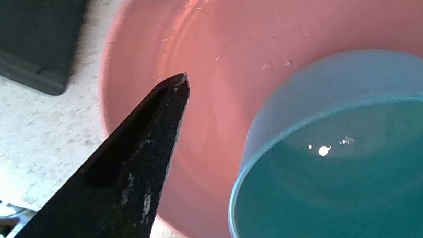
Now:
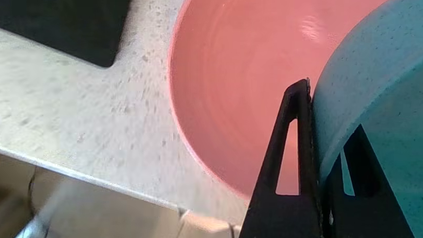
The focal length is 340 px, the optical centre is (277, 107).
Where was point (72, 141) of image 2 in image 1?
[21, 172]
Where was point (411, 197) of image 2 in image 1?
out of view
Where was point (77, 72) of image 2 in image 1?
[19, 95]
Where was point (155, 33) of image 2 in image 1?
hidden
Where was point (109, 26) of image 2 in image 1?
[56, 44]
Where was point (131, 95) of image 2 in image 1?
[92, 126]
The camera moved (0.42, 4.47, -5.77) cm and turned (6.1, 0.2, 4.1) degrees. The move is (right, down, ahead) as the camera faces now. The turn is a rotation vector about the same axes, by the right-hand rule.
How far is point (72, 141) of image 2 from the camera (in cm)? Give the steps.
In image 1: (21, 172)
Lens distortion: small
With the camera's turn undone = (21, 172) rotated by (-6.1, -0.2, -4.1) degrees = (18, 230)
Shift in y = 230 - 141 = 89 px
Pixels from centre = 230 - 107 = 123 px
Depth = (focal length * move down - pixels from centre * move ahead) / shift = (340 * 4.47 - 123 * (-5.77)) / 89 = (1519.8 - (-709.71)) / 89 = 2229.51 / 89 = 25.1 cm
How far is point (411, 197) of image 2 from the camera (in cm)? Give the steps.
In image 1: out of view, so can't triangulate
Depth by eye ≈ 15.4 cm
